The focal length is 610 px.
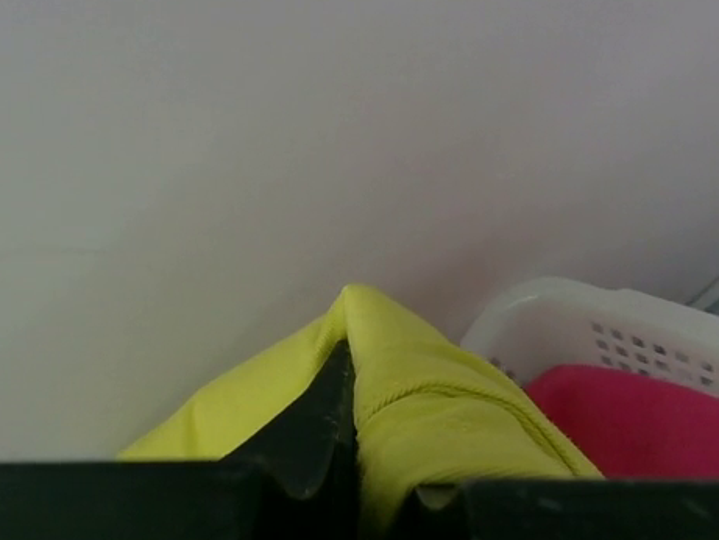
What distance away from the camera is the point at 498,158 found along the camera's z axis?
0.26m

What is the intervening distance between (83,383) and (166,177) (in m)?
0.10

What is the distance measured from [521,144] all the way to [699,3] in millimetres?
95

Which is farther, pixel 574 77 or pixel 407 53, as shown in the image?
pixel 574 77

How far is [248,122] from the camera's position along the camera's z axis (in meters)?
0.21

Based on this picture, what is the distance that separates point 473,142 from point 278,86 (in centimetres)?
8.8

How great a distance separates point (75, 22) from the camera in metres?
0.17

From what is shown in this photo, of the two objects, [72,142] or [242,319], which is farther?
[242,319]

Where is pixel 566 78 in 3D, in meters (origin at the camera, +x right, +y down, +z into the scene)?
(0.086, -0.079, 0.250)

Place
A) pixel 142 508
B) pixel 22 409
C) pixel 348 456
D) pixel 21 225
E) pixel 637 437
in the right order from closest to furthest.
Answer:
pixel 142 508, pixel 348 456, pixel 21 225, pixel 22 409, pixel 637 437

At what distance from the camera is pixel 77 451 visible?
10.30 inches

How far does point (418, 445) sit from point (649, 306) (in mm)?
229

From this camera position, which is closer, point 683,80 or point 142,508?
point 142,508

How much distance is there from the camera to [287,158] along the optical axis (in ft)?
0.72

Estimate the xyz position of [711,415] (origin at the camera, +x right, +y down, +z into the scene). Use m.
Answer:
(0.151, 0.062, 0.255)

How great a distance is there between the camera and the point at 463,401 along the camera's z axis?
97mm

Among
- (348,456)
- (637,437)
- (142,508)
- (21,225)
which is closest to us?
(142,508)

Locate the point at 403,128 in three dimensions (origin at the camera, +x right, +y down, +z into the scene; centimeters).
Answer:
(1.7, -5.4, 23.3)

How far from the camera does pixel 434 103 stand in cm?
23.2

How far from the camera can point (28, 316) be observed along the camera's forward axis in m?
0.21

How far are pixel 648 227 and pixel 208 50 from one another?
0.847 ft

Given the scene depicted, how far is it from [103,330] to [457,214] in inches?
6.05

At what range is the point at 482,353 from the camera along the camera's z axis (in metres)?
0.32
